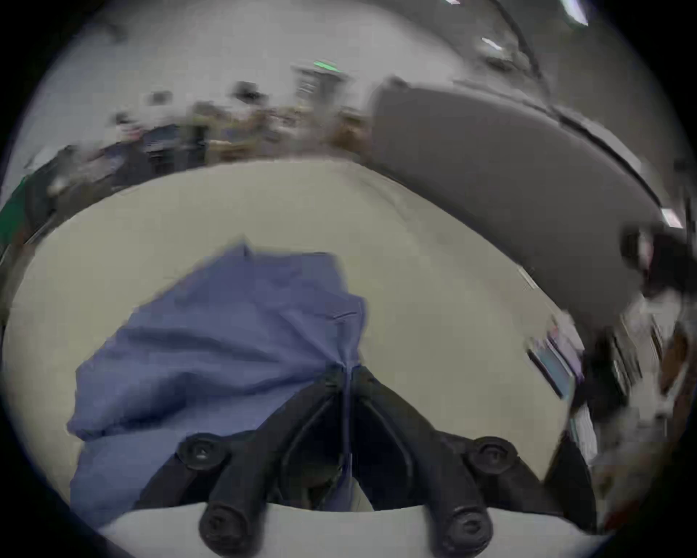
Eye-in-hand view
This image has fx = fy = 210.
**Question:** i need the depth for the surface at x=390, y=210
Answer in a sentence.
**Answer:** Its depth is about 55.6cm.

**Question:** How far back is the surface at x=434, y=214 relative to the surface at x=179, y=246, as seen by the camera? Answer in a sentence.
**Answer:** It's 29.7cm farther away.

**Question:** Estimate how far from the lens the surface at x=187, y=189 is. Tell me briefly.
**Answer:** Somewhere near 51.0cm.

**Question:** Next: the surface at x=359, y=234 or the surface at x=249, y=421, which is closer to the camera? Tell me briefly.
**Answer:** Looks like the surface at x=249, y=421.

